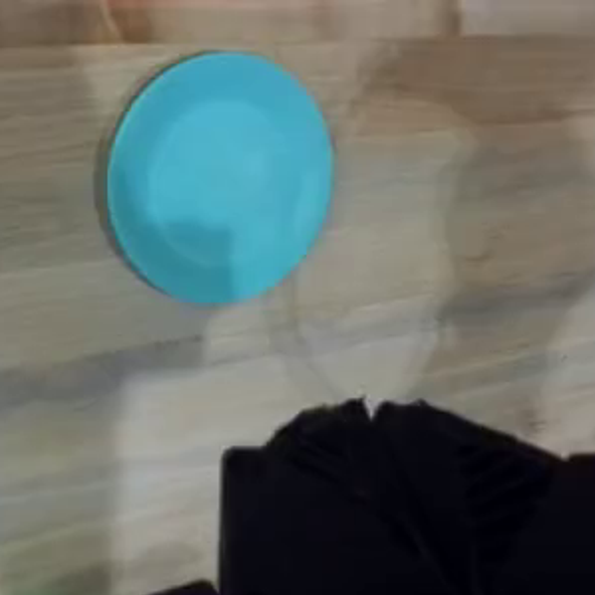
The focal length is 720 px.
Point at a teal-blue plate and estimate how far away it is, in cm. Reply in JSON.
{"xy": [215, 176], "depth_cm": 34.2}
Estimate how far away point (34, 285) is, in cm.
33.0
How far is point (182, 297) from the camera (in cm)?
35.4
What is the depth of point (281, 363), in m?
0.396
